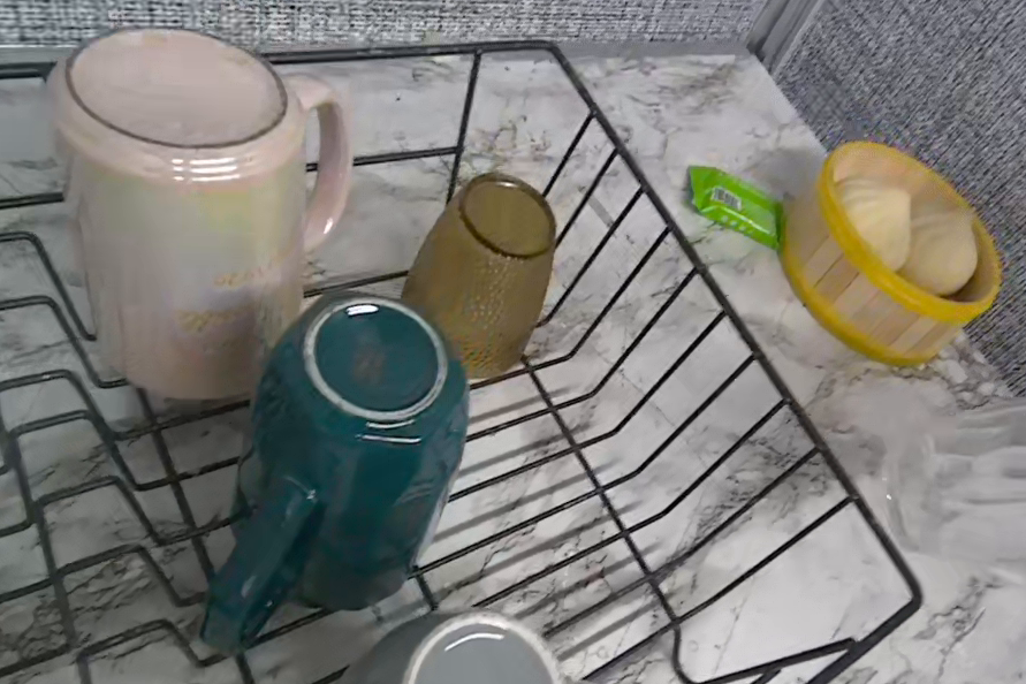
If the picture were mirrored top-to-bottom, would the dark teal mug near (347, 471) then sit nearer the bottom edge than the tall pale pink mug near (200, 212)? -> no
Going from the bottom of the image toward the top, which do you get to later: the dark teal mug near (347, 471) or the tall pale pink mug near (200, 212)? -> the tall pale pink mug
